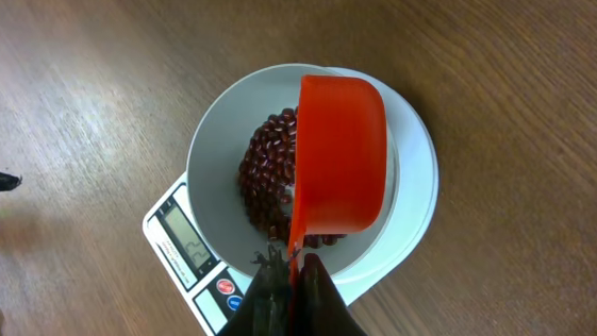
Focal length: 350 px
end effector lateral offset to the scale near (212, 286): 2.6 inches left
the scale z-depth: 10.2 inches
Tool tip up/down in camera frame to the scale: down
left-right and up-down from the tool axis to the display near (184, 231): 3.6 inches left, 4.1 inches down
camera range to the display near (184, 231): 10.7 inches
